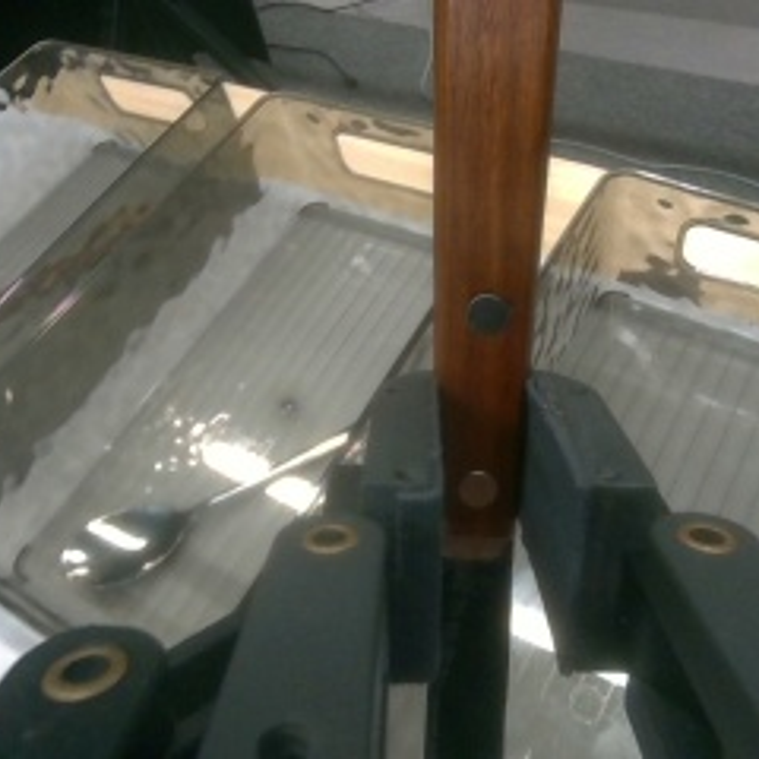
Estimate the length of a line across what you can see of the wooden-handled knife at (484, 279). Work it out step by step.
True size ≈ 1.2 cm
Edge pixels: (434, 279), (536, 279)
Apparent size = 536 - 434 = 102 px
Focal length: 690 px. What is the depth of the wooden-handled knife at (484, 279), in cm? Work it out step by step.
Depth = focal length × true size / apparent size = 690 × 1.2 / 102 = 8.1 cm
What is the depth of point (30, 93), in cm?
43.4
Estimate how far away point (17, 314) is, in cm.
31.1
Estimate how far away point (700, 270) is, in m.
0.308
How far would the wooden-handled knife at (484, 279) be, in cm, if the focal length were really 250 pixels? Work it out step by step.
Depth = focal length × true size / apparent size = 250 × 1.2 / 102 = 2.9 cm
